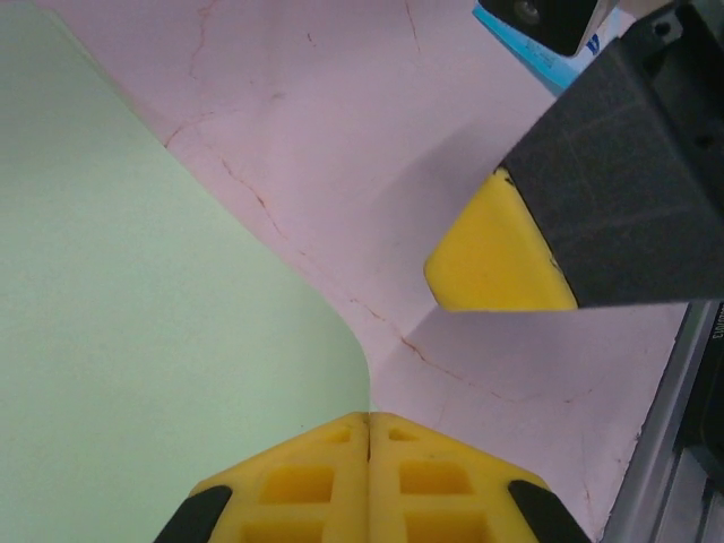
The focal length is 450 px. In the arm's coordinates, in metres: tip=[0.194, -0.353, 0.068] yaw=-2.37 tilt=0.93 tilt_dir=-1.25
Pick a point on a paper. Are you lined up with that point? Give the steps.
Paper: at (166, 351)
Going straight down, the gripper lands at: (284, 437)
Gap right in the picture ≈ -0.037 m
Gap up in the picture ≈ 0.024 m
Picture right, in the arm's axes = (cos(yaw), sin(yaw)) = (cos(-2.37), sin(-2.37)) = (-0.717, -0.697)
Picture up, in the arm's axes = (-sin(yaw), cos(yaw)) = (0.697, -0.717)
Move = gap right × picture right + gap up × picture up = -0.037 × (-0.717, -0.697) + 0.024 × (0.697, -0.717) = (0.043, 0.009) m
Goal = tip + move = (0.194, -0.353) + (0.043, 0.009) = (0.237, -0.344) m
Length of the move = √(0.043² + 0.009²) = 0.044 m
Lined up (within 0.02 m)? 0.044 ≥ 0.02, so no
